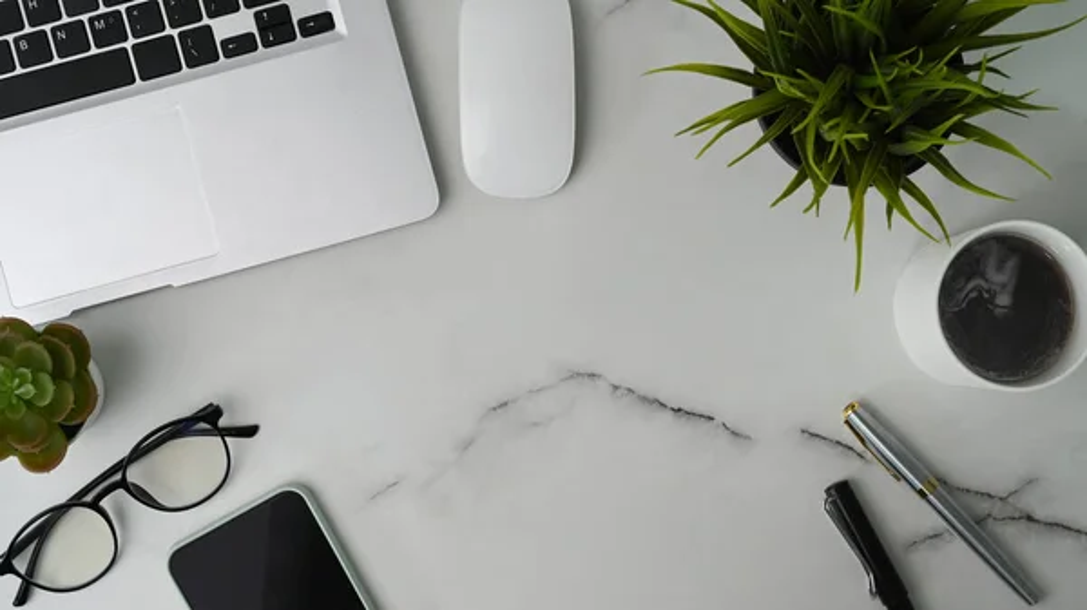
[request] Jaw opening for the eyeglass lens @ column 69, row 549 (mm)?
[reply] about 48 millimetres
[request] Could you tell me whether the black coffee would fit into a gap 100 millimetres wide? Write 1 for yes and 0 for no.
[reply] 1
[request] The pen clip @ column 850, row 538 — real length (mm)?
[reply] about 54 millimetres
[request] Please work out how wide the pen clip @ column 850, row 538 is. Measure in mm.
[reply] about 5 millimetres
